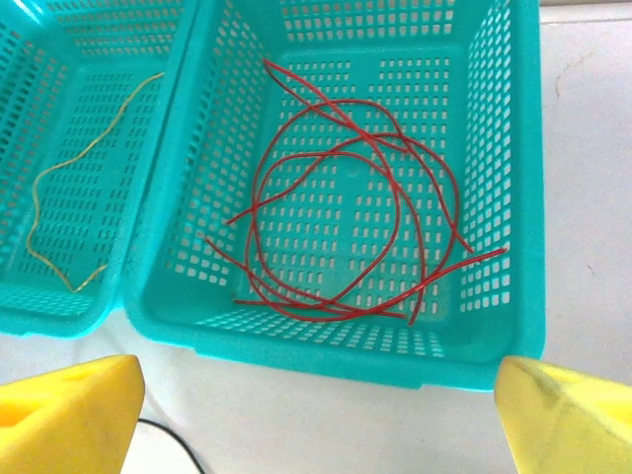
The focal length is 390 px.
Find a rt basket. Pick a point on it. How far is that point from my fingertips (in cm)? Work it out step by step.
Where the fingertips would meet: at (319, 375), depth: about 9.4 cm
Rt basket: at (452, 64), depth: about 37.4 cm
Forward = object depth - fingertip depth = 37.4 - 9.4 = 28.0 cm
Right of the fingertips: about 13.3 cm
Down from the fingertips: about -20.1 cm
Total distance = sqrt(forward^2 + right^2 + down^2) = sqrt(28.0^2 + 13.3^2 + (-20.1)^2) = 36.9 cm
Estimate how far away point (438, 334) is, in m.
0.29
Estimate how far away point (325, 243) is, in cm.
35.5
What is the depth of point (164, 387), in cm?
34.9
